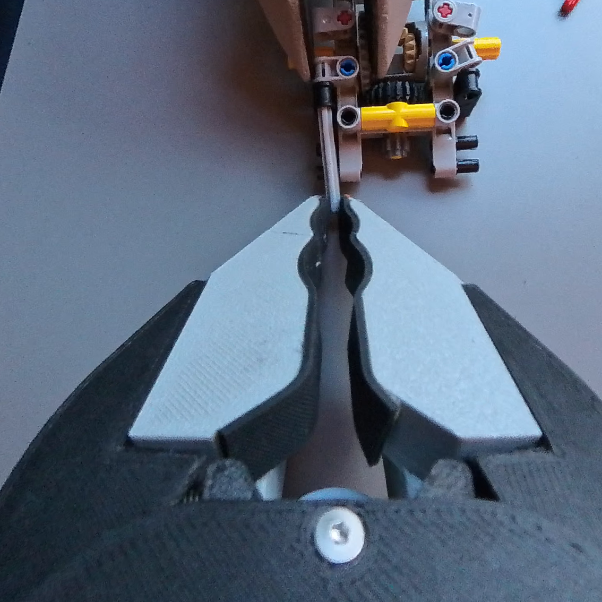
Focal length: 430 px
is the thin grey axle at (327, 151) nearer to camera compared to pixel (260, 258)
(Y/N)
N

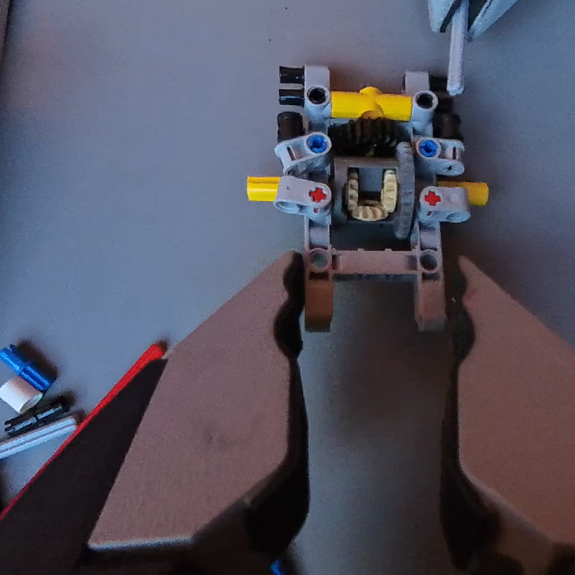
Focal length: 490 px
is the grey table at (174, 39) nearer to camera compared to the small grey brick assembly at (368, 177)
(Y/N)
N

